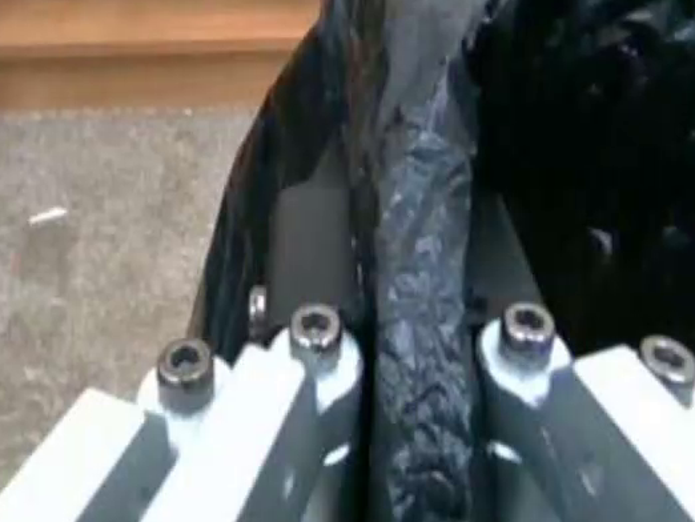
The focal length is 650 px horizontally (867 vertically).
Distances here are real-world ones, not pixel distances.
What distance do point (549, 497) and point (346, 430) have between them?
2.8 cm

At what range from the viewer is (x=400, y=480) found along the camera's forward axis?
0.286ft

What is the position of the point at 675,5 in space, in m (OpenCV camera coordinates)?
(0.093, -0.054, 0.183)

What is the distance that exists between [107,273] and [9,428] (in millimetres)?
128

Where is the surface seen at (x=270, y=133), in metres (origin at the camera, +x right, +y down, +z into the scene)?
(-0.019, -0.024, 0.159)

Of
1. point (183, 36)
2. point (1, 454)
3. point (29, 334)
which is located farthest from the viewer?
point (183, 36)

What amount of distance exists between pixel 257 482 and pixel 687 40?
17.5cm

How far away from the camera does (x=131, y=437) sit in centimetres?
8.1

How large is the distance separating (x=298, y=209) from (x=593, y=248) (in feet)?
0.52

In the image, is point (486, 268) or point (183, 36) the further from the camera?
point (183, 36)

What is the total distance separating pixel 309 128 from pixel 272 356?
67mm

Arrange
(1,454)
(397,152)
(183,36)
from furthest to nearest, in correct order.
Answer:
(183,36) → (1,454) → (397,152)

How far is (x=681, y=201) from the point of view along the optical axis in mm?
233

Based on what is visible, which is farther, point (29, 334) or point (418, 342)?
point (29, 334)

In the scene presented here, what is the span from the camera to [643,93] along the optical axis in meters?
0.20

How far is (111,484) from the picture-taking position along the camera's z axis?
7.7 cm

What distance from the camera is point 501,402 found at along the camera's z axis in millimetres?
93

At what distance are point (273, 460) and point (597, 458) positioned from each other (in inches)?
1.52

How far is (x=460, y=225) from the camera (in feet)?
0.33

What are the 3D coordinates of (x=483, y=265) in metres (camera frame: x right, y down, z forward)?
(0.022, 0.000, 0.108)

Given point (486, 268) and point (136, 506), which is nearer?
point (136, 506)

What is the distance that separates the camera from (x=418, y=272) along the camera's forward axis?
0.10 meters

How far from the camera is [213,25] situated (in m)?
0.68
